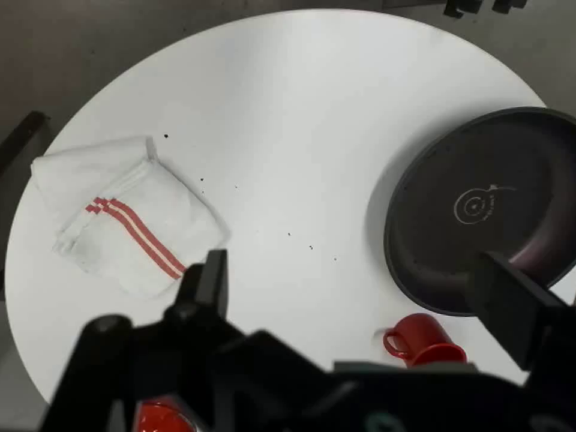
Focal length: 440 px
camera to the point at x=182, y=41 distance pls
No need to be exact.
The point at x=182, y=41 sits about 0.51 meters away.

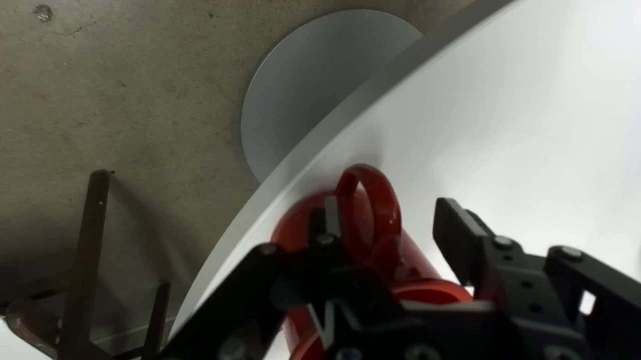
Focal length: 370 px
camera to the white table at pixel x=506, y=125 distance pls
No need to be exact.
The white table at pixel x=506, y=125 sits about 0.22 meters away.

